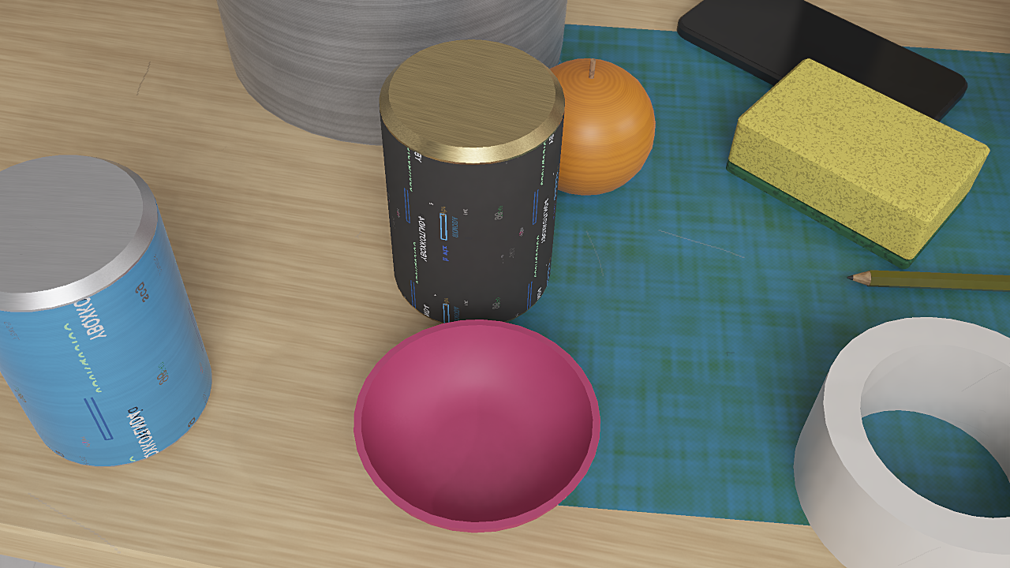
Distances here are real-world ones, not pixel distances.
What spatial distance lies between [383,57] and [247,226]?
10.6 centimetres

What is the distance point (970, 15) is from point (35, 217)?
54.6 centimetres

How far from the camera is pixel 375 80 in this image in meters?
0.516

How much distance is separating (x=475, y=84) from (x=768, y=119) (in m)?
0.175

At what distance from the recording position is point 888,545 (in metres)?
0.377

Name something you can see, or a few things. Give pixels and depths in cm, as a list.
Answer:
- can (95, 312): 35.3 cm
- bowl (476, 425): 43.6 cm

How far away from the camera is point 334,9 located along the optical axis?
48.4 centimetres

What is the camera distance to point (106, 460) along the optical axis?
41.6cm

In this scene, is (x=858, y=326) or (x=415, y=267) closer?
(x=415, y=267)

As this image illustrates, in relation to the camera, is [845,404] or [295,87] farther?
[295,87]

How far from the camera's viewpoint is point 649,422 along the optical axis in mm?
444

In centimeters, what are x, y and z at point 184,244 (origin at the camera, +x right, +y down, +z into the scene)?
(-15.5, -1.9, 50.3)

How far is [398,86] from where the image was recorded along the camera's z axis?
1.352 feet

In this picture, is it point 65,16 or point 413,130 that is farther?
point 65,16

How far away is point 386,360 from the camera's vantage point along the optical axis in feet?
1.396

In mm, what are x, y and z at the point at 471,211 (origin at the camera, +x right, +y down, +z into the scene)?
(-13, -29, 411)

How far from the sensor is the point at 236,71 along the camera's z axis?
58.0 centimetres

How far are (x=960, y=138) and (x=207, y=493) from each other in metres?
0.388
